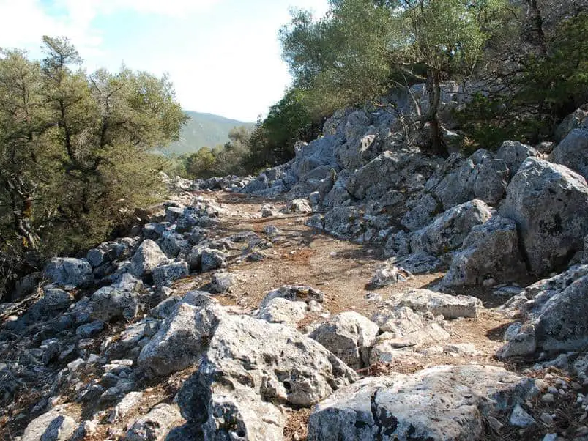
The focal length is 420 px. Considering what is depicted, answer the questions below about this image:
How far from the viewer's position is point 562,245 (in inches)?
346

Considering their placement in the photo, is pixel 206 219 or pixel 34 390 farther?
pixel 206 219

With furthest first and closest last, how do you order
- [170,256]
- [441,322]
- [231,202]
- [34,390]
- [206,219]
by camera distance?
[231,202] → [206,219] → [170,256] → [34,390] → [441,322]

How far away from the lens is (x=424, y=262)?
38.0ft

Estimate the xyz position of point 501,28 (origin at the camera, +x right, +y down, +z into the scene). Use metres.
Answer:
(10.73, -9.92, 21.78)

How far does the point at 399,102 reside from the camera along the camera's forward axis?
28.6 meters

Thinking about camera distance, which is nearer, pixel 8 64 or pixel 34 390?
pixel 34 390

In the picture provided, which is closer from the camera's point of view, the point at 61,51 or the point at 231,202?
the point at 61,51

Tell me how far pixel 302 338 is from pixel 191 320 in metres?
2.58

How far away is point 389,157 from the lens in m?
19.1

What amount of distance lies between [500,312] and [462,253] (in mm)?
2239

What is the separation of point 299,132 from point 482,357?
126 feet

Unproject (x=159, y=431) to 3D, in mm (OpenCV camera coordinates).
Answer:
(-1615, 2537, 5080)

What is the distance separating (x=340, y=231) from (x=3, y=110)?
46.9 ft

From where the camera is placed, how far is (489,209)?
11.7 meters

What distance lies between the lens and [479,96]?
16.2 m

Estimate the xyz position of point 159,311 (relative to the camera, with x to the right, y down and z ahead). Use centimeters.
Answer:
(-340, 230, 1064)

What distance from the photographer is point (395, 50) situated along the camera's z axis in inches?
770

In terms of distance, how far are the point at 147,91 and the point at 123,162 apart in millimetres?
9983

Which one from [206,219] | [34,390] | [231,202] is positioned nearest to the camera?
[34,390]

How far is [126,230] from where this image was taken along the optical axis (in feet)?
65.3

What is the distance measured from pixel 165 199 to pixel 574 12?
68.9ft

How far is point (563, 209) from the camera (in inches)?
350
